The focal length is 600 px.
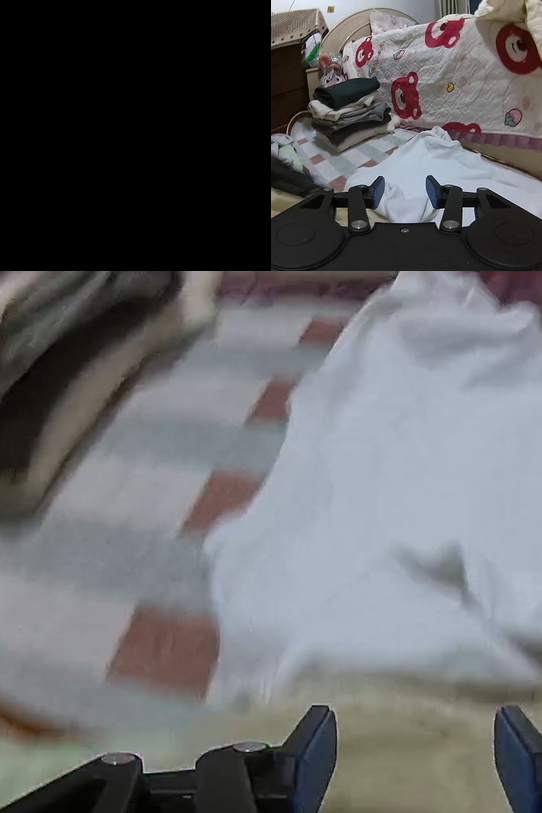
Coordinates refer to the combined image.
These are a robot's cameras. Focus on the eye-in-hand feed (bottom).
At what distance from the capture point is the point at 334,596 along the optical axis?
1.273ft

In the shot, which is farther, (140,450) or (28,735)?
(140,450)

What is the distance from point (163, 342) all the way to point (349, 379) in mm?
212

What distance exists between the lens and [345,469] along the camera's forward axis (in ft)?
1.537

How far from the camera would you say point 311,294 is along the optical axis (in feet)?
2.244

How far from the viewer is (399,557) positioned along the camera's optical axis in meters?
0.405

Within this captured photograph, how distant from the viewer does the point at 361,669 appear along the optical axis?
0.345 meters

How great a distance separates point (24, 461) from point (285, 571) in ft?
0.756

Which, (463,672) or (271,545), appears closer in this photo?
(463,672)

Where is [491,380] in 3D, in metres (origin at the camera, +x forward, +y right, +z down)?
(0.530, 0.201, -0.155)

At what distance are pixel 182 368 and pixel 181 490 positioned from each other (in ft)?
0.607

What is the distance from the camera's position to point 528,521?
1.367 feet

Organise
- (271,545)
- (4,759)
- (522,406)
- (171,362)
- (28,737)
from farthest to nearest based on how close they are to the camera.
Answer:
(171,362), (522,406), (271,545), (28,737), (4,759)

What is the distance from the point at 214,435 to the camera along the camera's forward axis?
521 millimetres

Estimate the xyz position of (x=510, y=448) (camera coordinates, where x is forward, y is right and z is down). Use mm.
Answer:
(470, 195, -80)

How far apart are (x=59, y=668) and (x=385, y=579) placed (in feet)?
0.738

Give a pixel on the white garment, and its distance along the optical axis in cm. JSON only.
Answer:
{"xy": [524, 467], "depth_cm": 45.3}

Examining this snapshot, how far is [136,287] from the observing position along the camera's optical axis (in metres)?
0.516

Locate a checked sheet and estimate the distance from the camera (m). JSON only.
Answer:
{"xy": [79, 580], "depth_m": 0.427}
